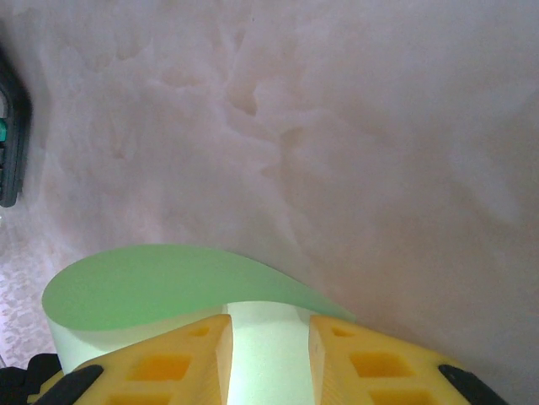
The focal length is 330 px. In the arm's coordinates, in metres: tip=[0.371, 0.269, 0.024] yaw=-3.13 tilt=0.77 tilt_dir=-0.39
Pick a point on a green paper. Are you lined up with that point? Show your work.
Green paper: pixel (200, 278)
Where the gripper would land if lowered vertically: (282, 324)
Gap right in the picture ≈ -0.028 m
Gap up in the picture ≈ 0.009 m
Picture right, in the arm's axes = (cos(yaw), sin(yaw)) = (cos(-3.13), sin(-3.13)) = (-1.000, -0.012)
Picture up, in the arm's axes = (-sin(yaw), cos(yaw)) = (0.012, -1.000)
Move = gap right × picture right + gap up × picture up = -0.028 × (-1.000, -0.012) + 0.009 × (0.012, -1.000) = (0.028, -0.009) m
New position = tip + move = (0.371, 0.269) + (0.028, -0.009) = (0.399, 0.260) m
Distance to move = √(0.028² + (-0.009)²) = 0.029 m
Lined up (within 0.02 m)? 0.029 ≥ 0.02, so no
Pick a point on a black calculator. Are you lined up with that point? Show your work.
Black calculator: pixel (15, 107)
Where the gripper would land if lowered vertically: (282, 324)
Gap right in the picture ≈ -0.226 m
Gap up in the picture ≈ 0.079 m
Picture right, in the arm's axes = (cos(yaw), sin(yaw)) = (cos(-3.13), sin(-3.13)) = (-1.000, -0.012)
Picture up, in the arm's axes = (-sin(yaw), cos(yaw)) = (0.012, -1.000)
Move = gap right × picture right + gap up × picture up = -0.226 × (-1.000, -0.012) + 0.079 × (0.012, -1.000) = (0.227, -0.076) m
New position = tip + move = (0.371, 0.269) + (0.227, -0.076) = (0.598, 0.193) m
Distance to move = √(0.227² + (-0.076)²) = 0.239 m
Lined up (within 0.02 m)? 0.239 ≥ 0.02, so no
